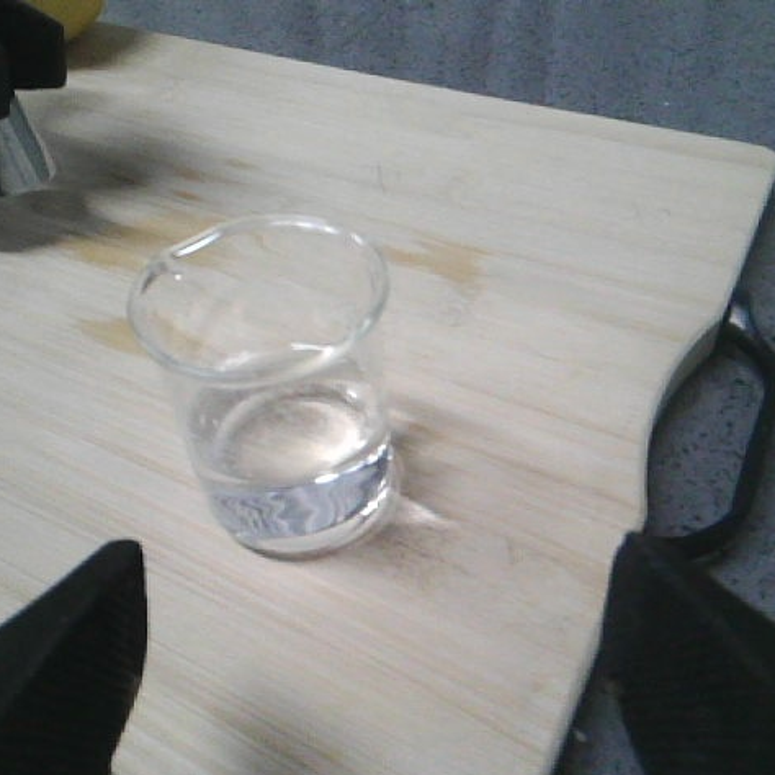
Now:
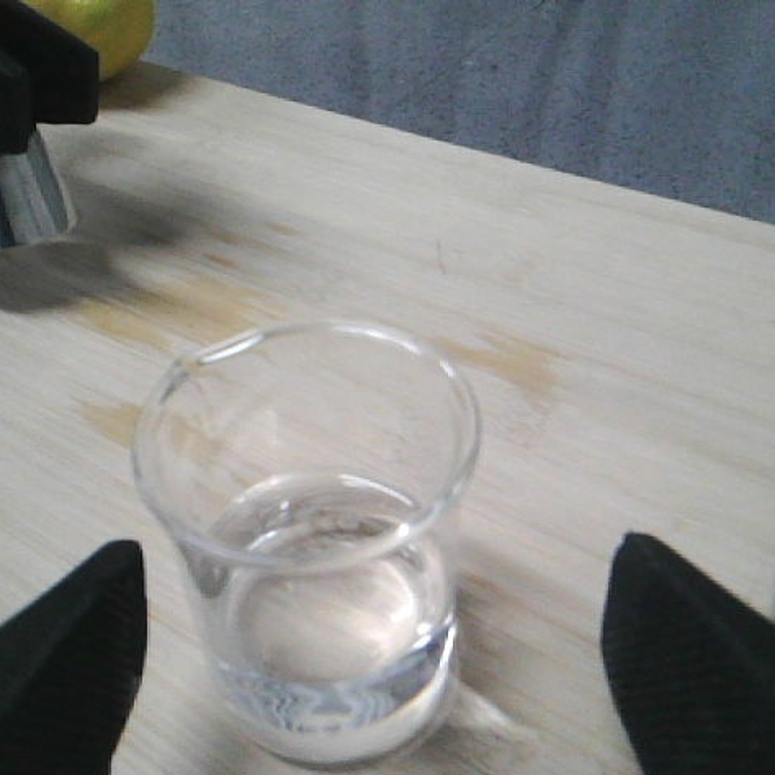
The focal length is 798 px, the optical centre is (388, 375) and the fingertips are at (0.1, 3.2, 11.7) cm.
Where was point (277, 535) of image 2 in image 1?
[250, 401]
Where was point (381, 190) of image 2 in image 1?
[327, 125]
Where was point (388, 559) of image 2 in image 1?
[338, 409]
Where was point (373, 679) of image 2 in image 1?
[328, 487]
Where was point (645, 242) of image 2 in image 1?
[559, 153]
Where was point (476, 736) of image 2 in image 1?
[412, 529]
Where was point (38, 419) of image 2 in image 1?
[42, 334]
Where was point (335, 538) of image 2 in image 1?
[296, 399]
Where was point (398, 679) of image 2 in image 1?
[349, 489]
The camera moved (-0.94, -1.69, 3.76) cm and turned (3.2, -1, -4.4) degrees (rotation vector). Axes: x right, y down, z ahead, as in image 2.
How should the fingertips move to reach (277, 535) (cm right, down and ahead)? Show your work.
Match in image 1: (250, 401)
Lens distortion: small
With the camera's turn undone = (250, 401) rotated by (-3.2, 1, 4.4) degrees = (261, 435)
Parallax in y = 435 - 535 = -100 px
Pixels from centre = 435 - 375 = 60 px
Depth = (focal length * move down - pixels from centre * move ahead) / parallax = (798 * (-1.69) - 60 * 3.76) / (-100) = (-1348.62 - 225.6) / (-100) = -1574.22 / (-100) = 15.7 cm
Right of the camera = (x - centre x) * depth / focal length = (277 - 388) * 15.7 / 798 = -2.2 cm
Down from the camera = (y - centre y) * depth / focal length = (535 - 375) * 15.7 / 798 = 3.1 cm
From the fingertips = (right, down, depth) - fingertips = (-2.2, 3.1, 15.7) - (0.1, 3.2, 11.7) = (-2.3, -0.1, 4.0) cm
Between the fingers? no
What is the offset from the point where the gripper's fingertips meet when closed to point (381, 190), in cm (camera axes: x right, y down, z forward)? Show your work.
Match in image 1: (327, 125)
Lens distortion: small
With the camera's turn undone = (327, 125) rotated by (-3.2, 1, 4.4) degrees = (359, 170)
Parallax in x = 359 - 381 = -22 px
Pixels from centre = 359 - 388 = -29 px
Depth = (focal length * move right - pixels from centre * move ahead) / parallax = (798 * (-0.94) - (-29) * 3.76) / (-22) = (-750.12 - (-109.04)) / (-22) = -641.08 / (-22) = 29.1 cm
Right of the camera = (x - centre x) * depth / focal length = (381 - 388) * 29.1 / 798 = -0.3 cm
Down from the camera = (y - centre y) * depth / focal length = (190 - 375) * 29.1 / 798 = -6.7 cm
From the fingertips = (right, down, depth) - fingertips = (-0.3, -6.7, 29.1) - (0.1, 3.2, 11.7) = (-0.4, -9.9, 17.4) cm
Between the fingers? no
